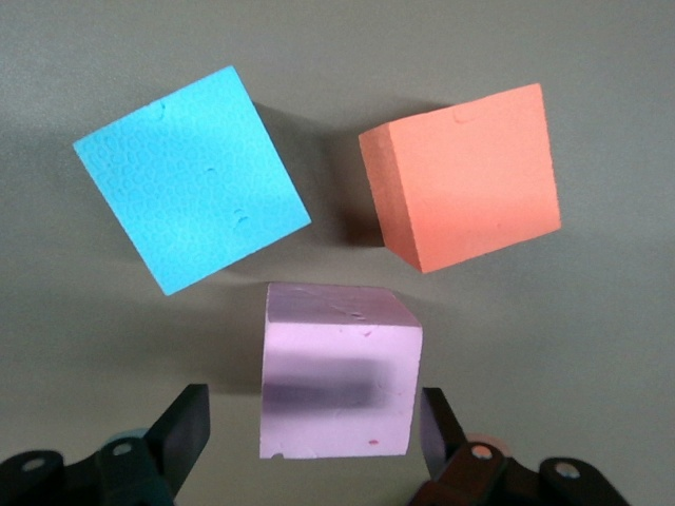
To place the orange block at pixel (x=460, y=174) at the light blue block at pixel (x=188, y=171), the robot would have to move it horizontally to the left in the image.
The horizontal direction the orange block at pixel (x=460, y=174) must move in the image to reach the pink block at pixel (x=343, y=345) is left.
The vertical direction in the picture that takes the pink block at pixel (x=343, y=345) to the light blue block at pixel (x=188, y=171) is up.
